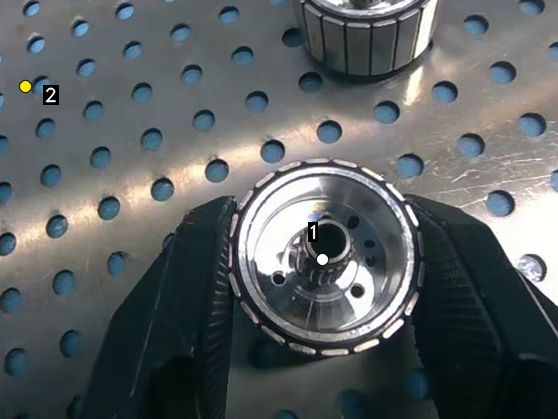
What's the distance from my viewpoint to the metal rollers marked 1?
8.3cm

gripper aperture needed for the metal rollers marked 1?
3.4cm

